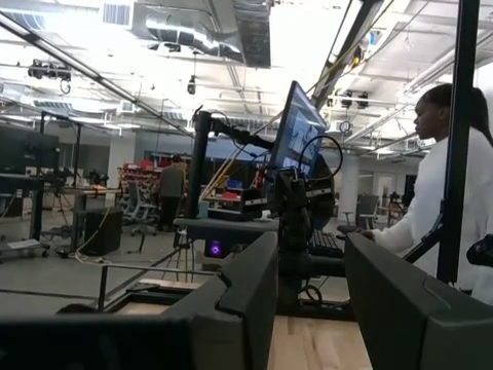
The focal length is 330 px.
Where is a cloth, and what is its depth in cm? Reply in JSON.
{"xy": [173, 175], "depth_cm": 473.4}
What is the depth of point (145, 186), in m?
4.676
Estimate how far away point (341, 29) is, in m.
3.035
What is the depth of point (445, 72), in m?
4.349
